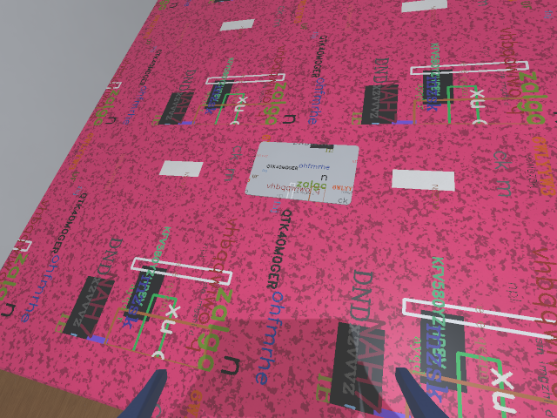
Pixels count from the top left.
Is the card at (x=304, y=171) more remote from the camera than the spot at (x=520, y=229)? Yes
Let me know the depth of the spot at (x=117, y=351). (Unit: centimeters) 21.8 cm, roughly.
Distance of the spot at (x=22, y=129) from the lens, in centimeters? The depth is 51.3 cm.
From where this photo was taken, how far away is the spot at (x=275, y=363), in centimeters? It's about 19.1 cm away.
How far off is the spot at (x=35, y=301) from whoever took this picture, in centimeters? Approximately 25.3 cm.
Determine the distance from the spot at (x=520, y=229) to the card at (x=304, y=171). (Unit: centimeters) Roughly 14.9 cm.
